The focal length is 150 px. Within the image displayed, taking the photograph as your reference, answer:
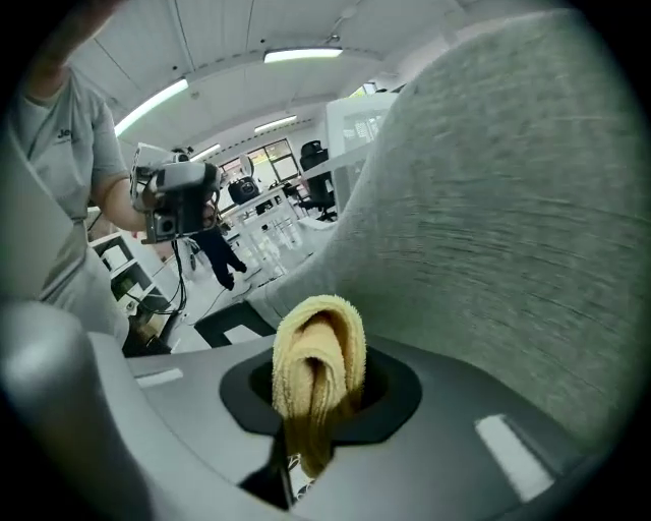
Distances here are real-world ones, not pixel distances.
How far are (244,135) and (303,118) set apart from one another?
82.62 inches

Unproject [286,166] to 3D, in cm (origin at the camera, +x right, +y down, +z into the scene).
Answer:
(-149.0, -332.5, 525.2)

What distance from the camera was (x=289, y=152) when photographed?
506.5cm

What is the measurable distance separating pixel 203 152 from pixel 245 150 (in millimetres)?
1878

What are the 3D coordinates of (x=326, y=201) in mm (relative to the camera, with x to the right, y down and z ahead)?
(4, -648, 1844)

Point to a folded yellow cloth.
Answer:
[322,346]

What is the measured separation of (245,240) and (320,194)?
1017mm

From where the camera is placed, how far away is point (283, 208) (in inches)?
61.29

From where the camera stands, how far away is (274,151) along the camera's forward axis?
4.817 meters

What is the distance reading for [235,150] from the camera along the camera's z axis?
413.4cm

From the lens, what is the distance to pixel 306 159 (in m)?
1.548

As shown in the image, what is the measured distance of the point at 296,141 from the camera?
4938 mm

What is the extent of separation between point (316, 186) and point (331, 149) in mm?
1508

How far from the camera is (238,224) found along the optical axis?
126.8 centimetres

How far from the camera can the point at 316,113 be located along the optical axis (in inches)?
163.01
